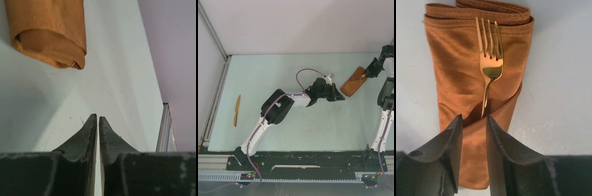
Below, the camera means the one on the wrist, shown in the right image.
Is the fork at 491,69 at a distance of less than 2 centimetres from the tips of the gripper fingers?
No.
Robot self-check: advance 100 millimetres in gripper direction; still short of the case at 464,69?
No.
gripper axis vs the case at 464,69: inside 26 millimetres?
Yes.
